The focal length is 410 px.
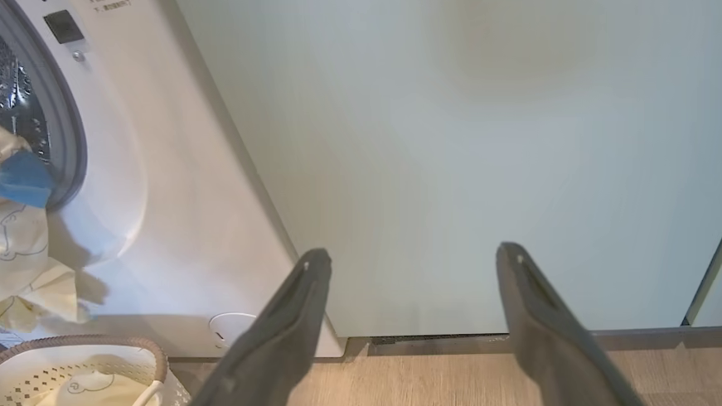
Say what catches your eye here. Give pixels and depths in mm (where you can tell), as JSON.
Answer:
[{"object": "washing machine", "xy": [135, 158], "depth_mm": 396}, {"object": "little dark square window", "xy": [64, 26]}]

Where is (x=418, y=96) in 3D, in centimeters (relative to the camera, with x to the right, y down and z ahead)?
(4.3, -7.8, 29.8)

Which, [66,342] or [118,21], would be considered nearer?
[118,21]

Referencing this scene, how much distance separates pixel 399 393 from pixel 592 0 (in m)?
0.50

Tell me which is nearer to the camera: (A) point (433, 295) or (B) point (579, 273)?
(B) point (579, 273)

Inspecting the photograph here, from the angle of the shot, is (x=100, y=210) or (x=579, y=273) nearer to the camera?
(x=579, y=273)

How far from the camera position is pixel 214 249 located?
0.45 meters

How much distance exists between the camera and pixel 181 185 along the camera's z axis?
395 millimetres

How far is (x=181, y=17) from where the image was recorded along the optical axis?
0.30m

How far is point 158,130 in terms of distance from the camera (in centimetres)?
35.8

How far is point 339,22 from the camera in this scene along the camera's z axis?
0.899ft

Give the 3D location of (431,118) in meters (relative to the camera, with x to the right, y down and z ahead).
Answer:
(0.055, -0.064, 0.308)

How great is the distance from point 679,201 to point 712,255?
3.74 inches

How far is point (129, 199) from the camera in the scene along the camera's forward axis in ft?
1.43

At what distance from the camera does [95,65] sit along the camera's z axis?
1.141 feet

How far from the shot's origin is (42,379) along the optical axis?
1.955ft

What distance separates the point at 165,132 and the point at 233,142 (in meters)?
0.06

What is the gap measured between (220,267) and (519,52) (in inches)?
14.78
